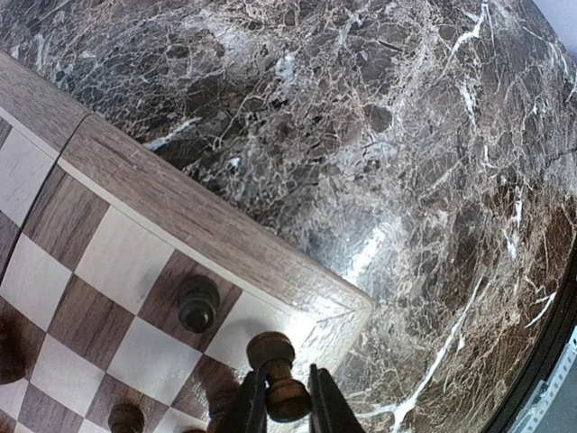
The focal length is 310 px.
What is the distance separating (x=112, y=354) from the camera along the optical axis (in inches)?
4.00

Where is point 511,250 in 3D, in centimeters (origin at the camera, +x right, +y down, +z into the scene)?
(16.7, 2.4, 18.0)

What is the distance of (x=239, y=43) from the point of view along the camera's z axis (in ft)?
0.446

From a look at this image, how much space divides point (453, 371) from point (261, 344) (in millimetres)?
155

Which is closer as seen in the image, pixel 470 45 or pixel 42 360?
pixel 42 360

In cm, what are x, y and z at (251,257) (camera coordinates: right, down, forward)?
(-1.1, 1.5, 11.4)

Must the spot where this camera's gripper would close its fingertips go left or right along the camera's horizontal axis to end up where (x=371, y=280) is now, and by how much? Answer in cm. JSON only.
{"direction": "right", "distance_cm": 4.5}

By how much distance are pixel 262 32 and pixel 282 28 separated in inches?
0.44

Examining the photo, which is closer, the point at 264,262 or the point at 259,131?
the point at 264,262

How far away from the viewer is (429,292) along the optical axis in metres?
0.162

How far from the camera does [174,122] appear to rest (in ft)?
0.428

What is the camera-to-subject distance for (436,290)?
0.164 meters

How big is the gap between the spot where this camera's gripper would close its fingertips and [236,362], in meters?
0.029

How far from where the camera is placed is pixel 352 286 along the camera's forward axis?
0.408 feet

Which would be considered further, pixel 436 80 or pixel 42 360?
pixel 436 80

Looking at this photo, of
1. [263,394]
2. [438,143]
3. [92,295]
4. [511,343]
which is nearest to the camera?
[263,394]

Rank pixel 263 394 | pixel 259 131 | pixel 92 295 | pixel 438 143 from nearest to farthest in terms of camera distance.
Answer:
1. pixel 263 394
2. pixel 92 295
3. pixel 259 131
4. pixel 438 143

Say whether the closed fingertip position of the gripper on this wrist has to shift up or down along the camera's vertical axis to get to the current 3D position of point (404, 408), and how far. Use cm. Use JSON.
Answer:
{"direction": "down", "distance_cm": 6.8}

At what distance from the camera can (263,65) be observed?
0.139 meters

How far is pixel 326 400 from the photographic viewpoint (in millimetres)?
70

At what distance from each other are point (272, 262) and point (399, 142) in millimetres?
97

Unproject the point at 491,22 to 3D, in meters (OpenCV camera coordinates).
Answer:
(0.175, -0.162, 0.179)

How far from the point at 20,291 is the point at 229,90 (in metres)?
0.129

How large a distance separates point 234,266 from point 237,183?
4.2cm

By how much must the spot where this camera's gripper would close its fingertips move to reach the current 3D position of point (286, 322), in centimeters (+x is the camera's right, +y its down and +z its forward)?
(0.0, -1.3, 2.5)

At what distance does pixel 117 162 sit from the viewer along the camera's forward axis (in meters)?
0.101

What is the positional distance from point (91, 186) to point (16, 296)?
5.8 cm
